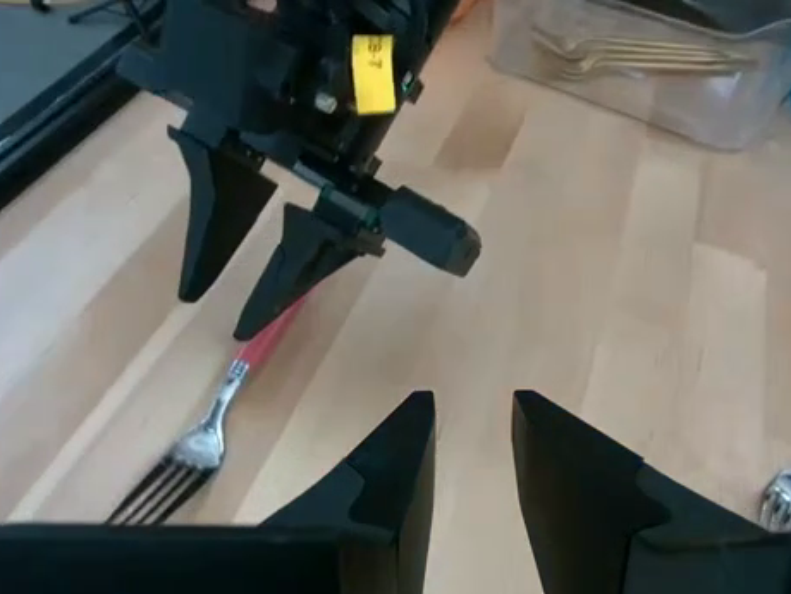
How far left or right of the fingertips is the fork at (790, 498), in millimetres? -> Centering the tool tip on the fork at (790, 498) calls for a sideways translation of 171 millimetres right.
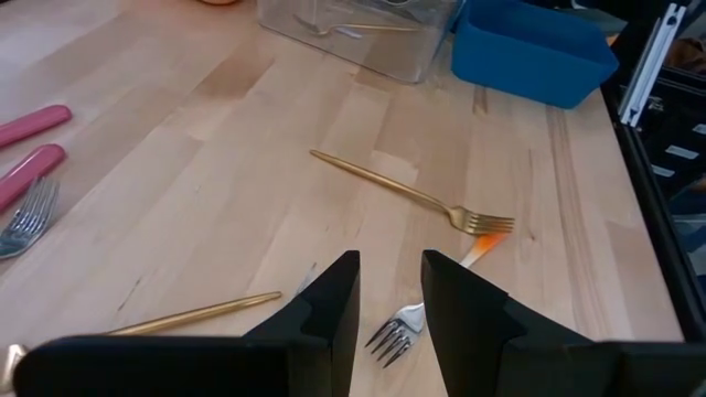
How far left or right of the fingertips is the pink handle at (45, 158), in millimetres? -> Centering the tool tip on the pink handle at (45, 158) calls for a sideways translation of 245 millimetres left.
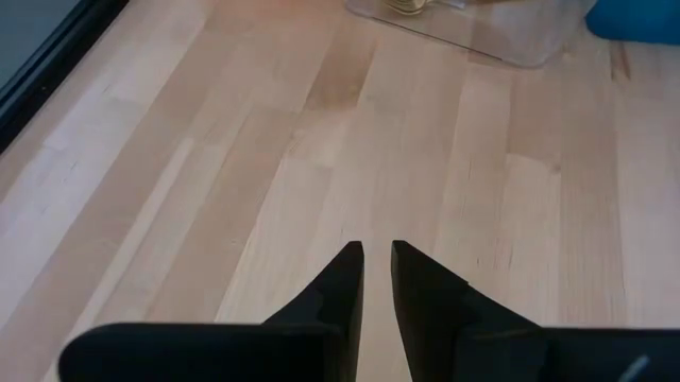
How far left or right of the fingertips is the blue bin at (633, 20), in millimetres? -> Centering the tool tip on the blue bin at (633, 20) calls for a sideways translation of 271 millimetres right.
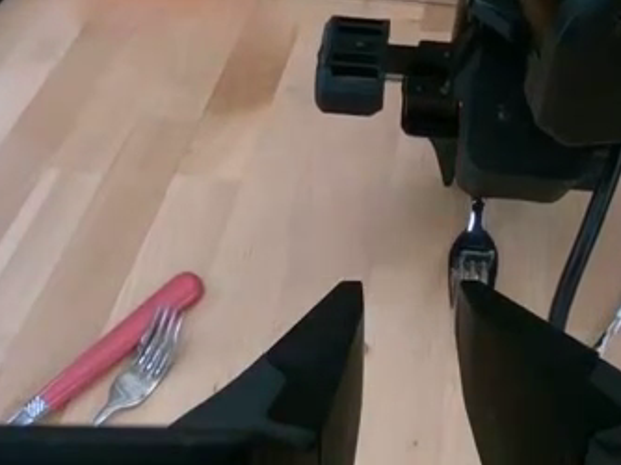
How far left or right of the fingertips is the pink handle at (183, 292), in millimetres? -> Centering the tool tip on the pink handle at (183, 292) calls for a sideways translation of 104 millimetres left.
